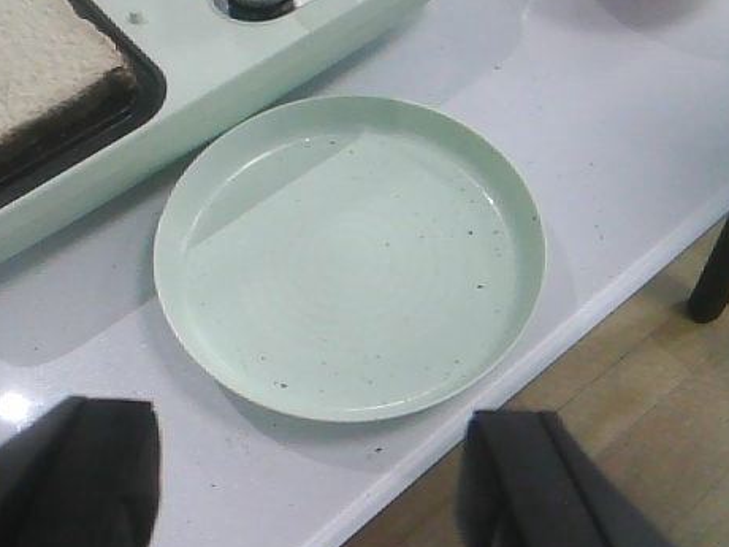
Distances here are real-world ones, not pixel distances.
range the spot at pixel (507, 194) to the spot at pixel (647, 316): 0.94 m
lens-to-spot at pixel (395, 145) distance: 0.42 m
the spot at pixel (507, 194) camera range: 0.39 m
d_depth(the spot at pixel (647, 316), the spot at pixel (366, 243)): 0.86 m
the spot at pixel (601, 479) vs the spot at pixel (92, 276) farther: the spot at pixel (92, 276)
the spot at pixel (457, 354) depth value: 0.35 m
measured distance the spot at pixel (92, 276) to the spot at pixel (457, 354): 0.18 m
